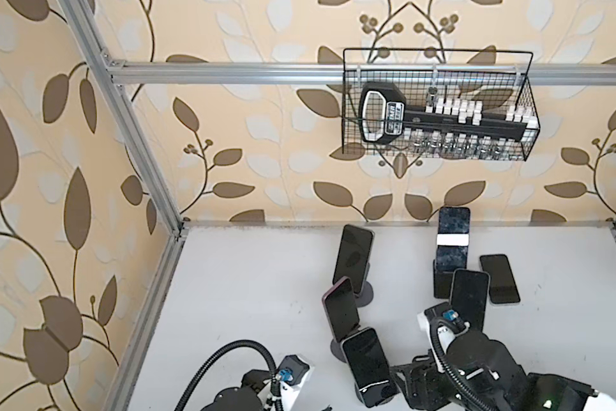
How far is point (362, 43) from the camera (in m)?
0.903
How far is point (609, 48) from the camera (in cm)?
91.5
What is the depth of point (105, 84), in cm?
94.2
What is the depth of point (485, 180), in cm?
117.2
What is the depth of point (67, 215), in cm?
84.5
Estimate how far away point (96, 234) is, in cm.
91.7
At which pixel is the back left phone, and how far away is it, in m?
(355, 247), 1.001 m
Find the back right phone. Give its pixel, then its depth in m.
(454, 224), 1.030 m
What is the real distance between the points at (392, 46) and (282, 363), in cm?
65.1
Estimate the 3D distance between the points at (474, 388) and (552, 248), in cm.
73.2
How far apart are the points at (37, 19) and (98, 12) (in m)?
0.117
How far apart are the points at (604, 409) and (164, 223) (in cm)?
111.4
